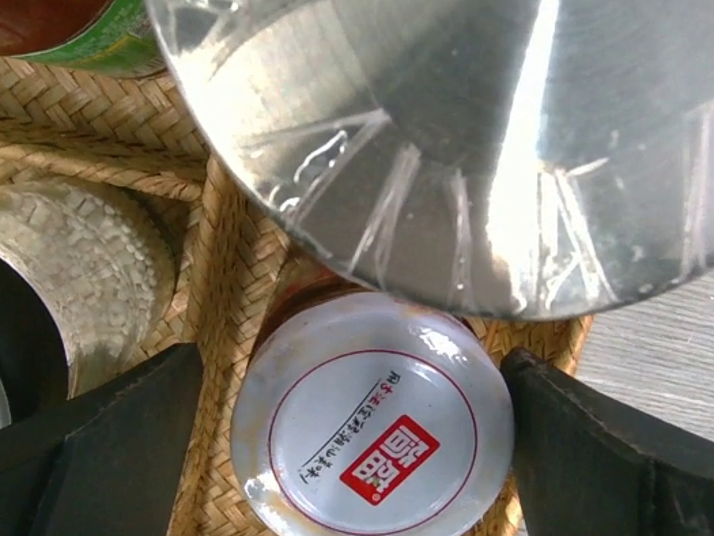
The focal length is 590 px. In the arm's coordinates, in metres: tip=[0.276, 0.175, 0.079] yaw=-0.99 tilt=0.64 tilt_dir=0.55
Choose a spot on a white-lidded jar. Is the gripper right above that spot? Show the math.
White-lidded jar: pixel (373, 434)
Going straight down, the gripper lands at: (344, 360)
Offset right in the picture ≈ 0.006 m
Offset up in the picture ≈ -0.005 m
Picture right, in the arm's axes = (cos(yaw), sin(yaw)) = (cos(-0.99), sin(-0.99)) = (0.549, -0.836)
Picture up, in the arm's axes = (-sin(yaw), cos(yaw)) = (0.836, 0.549)
Move = offset right × picture right + offset up × picture up = 0.006 × (0.549, -0.836) + (-0.005) × (0.836, 0.549) = (-0.001, -0.008) m
New position = tip + move = (0.276, 0.175) + (-0.001, -0.008) = (0.275, 0.167) m
Length of the move = √((-0.001)² + (-0.008)²) = 0.008 m
Lined up (within 0.02 m)? 0.008 < 0.02, so yes
